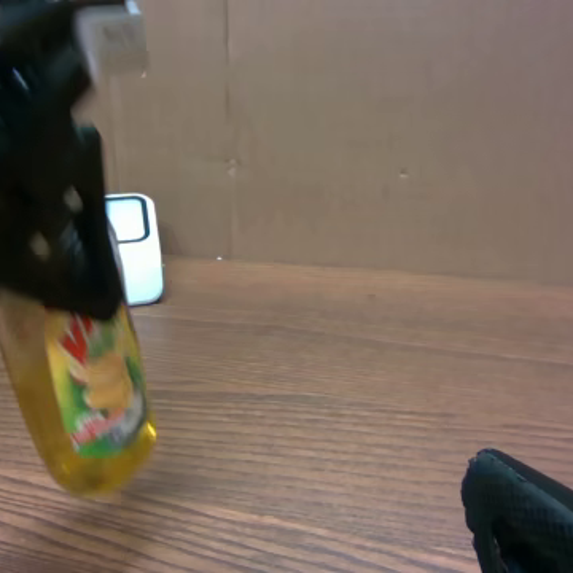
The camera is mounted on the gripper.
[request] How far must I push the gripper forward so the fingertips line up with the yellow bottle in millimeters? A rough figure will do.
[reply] 110 millimeters.
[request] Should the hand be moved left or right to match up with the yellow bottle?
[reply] Left.
